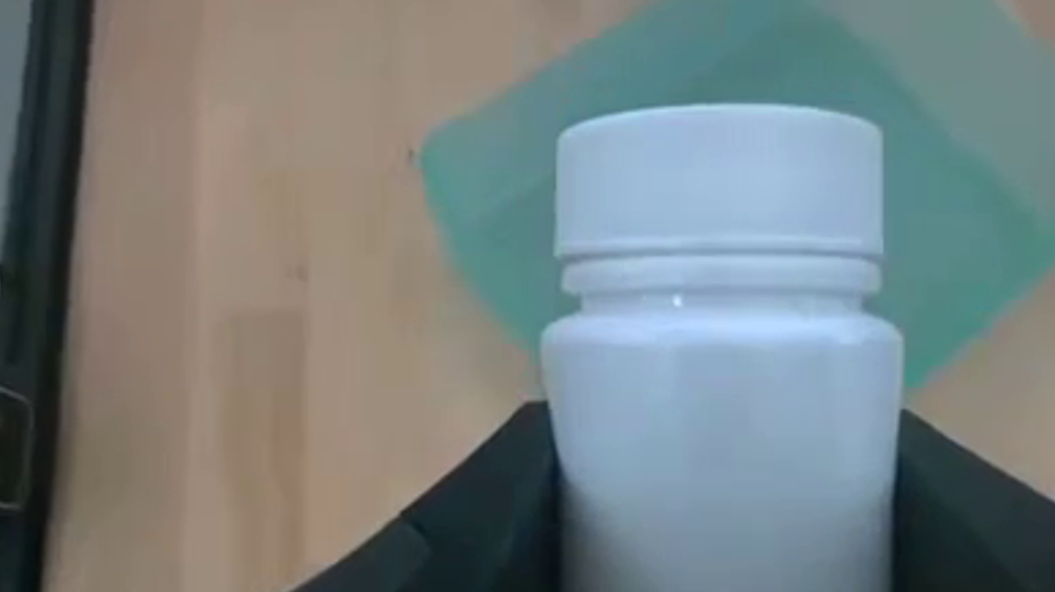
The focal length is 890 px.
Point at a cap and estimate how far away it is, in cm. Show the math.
Position in the image: (721, 186)
Edges: (557, 184), (881, 184)
Size in the image = 881 − 557 = 324 px
Actual size ≈ 3.3 cm
Distance = focal length × actual size ÷ size in the image = 890 × 3.3 ÷ 324 = 9.1 cm
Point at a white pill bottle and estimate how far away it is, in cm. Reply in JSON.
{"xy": [723, 448], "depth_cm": 8.1}
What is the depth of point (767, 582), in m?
0.081
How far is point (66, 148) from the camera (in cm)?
39.6
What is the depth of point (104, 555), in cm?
33.7
